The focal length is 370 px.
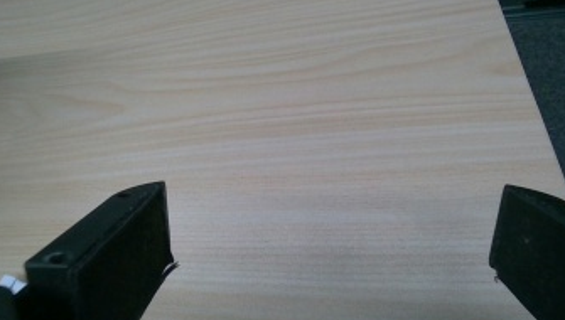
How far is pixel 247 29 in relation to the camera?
241 millimetres

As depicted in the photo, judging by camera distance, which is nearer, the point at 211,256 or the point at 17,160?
the point at 211,256

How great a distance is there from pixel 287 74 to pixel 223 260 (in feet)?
0.356

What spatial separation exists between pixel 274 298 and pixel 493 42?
0.536ft

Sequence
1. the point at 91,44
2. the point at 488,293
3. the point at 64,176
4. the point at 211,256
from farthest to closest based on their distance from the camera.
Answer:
the point at 91,44 → the point at 64,176 → the point at 211,256 → the point at 488,293

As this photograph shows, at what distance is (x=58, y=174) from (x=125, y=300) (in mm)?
161

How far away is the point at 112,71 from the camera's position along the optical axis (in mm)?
250

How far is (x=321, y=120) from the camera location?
0.180 meters

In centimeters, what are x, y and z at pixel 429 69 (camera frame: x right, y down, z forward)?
(7.4, -4.5, 18.3)

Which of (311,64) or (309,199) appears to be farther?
(311,64)

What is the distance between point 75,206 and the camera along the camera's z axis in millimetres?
185

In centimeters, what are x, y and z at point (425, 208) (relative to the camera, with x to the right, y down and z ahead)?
(5.6, 1.9, 14.1)

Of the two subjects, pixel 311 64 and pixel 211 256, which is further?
pixel 311 64

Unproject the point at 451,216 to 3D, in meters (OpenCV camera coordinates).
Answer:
(0.064, 0.021, 0.136)

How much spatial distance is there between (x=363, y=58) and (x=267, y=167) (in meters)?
0.083

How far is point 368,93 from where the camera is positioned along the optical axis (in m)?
0.183

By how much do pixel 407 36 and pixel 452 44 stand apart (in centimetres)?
2.5

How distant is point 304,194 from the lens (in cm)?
15.7

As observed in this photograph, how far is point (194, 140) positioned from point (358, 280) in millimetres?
109

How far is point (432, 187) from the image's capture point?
14.5 cm

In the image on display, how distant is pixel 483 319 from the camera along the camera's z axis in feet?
0.373

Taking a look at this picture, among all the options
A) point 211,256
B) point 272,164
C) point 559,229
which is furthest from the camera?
point 272,164

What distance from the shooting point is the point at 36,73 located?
27.1 centimetres
